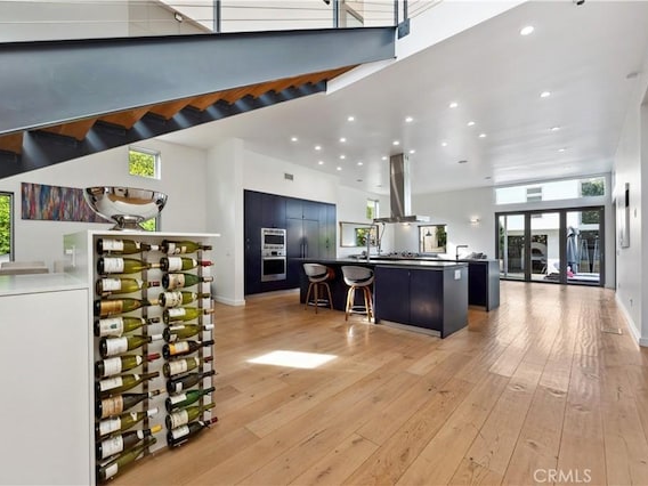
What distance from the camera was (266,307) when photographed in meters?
5.75

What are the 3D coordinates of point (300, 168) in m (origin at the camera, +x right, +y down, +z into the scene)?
(-0.64, -1.98, 7.96)

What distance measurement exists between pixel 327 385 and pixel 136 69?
8.67ft

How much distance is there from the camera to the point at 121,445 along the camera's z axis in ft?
4.87

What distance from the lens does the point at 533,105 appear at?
4.52 m

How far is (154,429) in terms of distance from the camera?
162 centimetres

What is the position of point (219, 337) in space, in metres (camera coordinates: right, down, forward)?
(-1.37, 1.22, 3.87)

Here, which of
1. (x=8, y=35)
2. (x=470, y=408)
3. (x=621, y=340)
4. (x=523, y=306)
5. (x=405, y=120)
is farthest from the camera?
(x=523, y=306)

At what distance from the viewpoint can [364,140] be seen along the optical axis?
5985 millimetres

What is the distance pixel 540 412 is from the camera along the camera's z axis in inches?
85.8

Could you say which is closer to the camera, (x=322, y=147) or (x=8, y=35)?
(x=8, y=35)

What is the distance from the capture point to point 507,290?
322 inches

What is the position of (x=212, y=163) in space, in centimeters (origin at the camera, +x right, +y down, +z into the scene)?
(-247, -176, 656)

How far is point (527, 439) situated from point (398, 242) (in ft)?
37.1

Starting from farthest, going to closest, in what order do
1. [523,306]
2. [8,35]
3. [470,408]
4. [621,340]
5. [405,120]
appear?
[523,306] → [405,120] → [621,340] → [470,408] → [8,35]

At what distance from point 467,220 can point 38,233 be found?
11.7m

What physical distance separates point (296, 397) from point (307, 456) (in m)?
0.65

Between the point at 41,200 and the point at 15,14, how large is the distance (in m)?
3.95

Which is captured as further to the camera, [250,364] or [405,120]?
[405,120]

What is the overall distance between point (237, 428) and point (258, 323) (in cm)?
267

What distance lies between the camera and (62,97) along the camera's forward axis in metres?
1.47

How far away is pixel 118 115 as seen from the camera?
201 centimetres

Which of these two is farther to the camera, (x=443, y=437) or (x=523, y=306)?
(x=523, y=306)
